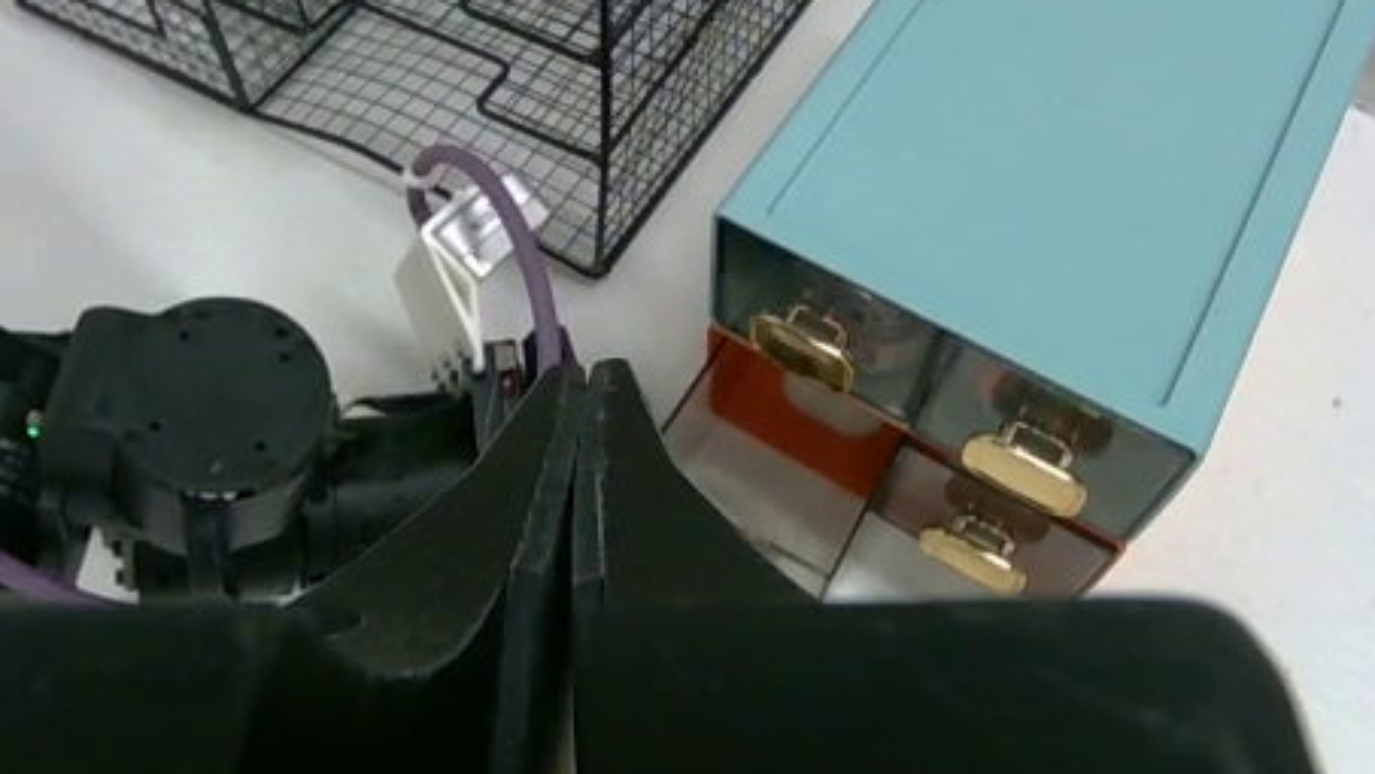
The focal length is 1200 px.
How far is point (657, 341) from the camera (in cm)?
53.2
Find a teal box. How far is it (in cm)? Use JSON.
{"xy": [1015, 226], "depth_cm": 38.5}
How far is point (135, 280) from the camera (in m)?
0.560
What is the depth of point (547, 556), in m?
0.087
